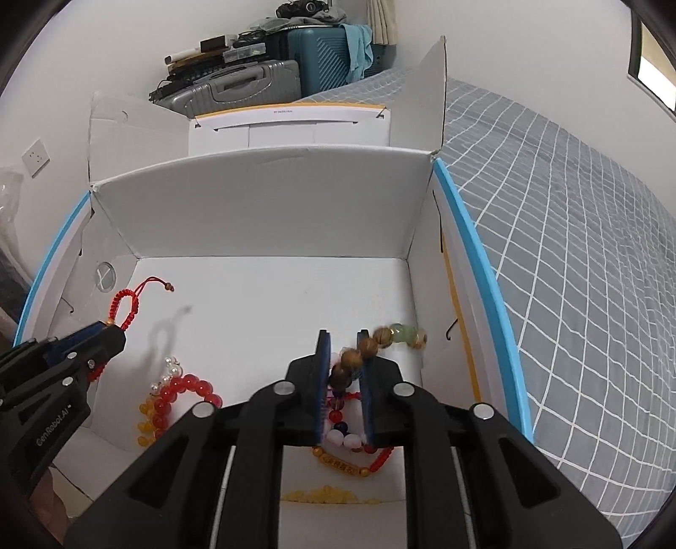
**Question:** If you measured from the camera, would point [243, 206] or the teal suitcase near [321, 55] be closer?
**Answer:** The nearer one is point [243, 206].

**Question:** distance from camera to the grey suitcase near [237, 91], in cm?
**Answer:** That's 54.2 cm.

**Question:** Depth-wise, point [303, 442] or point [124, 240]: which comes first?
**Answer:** Point [303, 442], by the look of it.

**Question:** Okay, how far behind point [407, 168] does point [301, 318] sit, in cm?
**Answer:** Approximately 4.3 cm.

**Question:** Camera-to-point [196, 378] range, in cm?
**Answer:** 17.6 cm, roughly.

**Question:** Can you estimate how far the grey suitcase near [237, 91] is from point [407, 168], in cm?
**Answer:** About 66.1 cm, straight-line.

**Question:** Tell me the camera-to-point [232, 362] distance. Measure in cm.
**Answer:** Close to 19.4 cm.

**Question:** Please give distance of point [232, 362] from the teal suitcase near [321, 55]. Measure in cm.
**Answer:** I'd say 92.2 cm.

